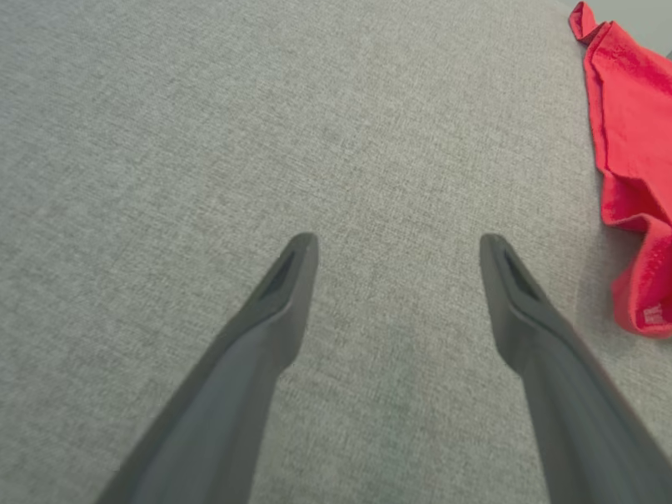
<question>I'm wondering how far the surface at (281, 351) is from the surface at (136, 105). [cm]</question>
<answer>12.1 cm</answer>
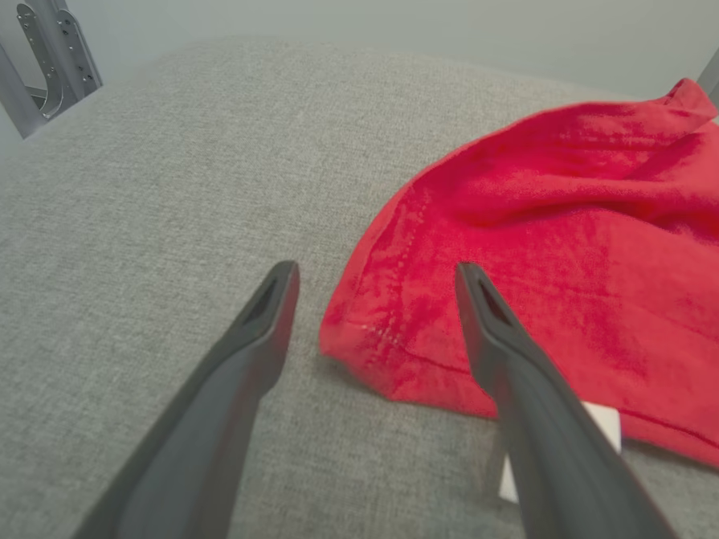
<question>I'm wondering how far the surface at (680, 242) is from the surface at (439, 268). [cm]</question>
<answer>8.3 cm</answer>
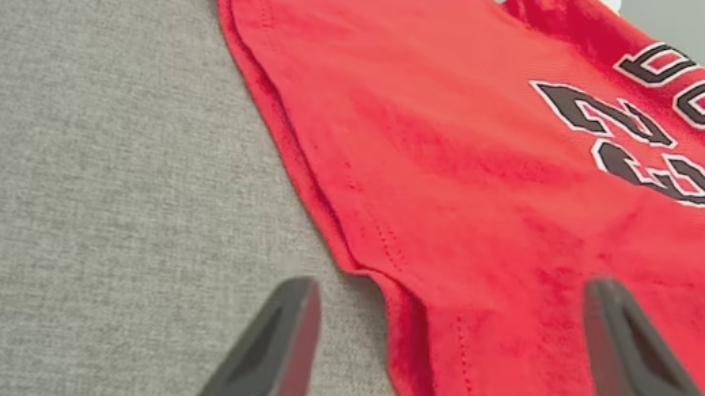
<question>I'm wondering how far the surface at (554, 8) is from the surface at (173, 176). [cm]</question>
<answer>27.6 cm</answer>
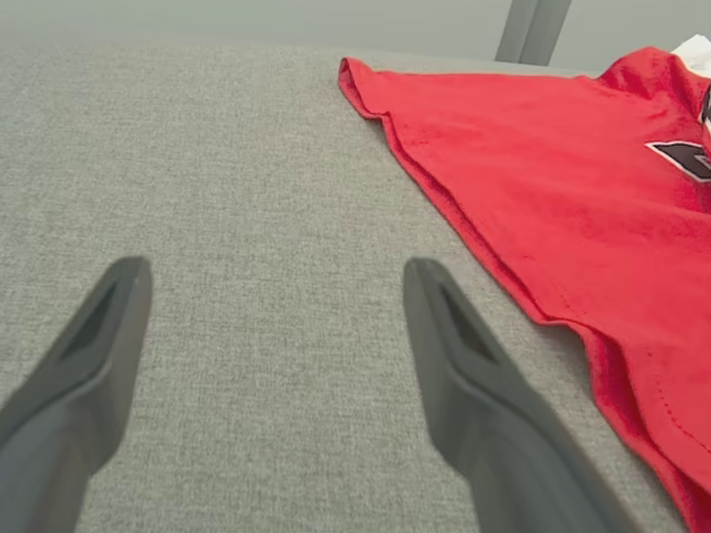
<question>I'm wondering how far the surface at (77, 384) is from the surface at (135, 169). [cm]</question>
<answer>22.8 cm</answer>
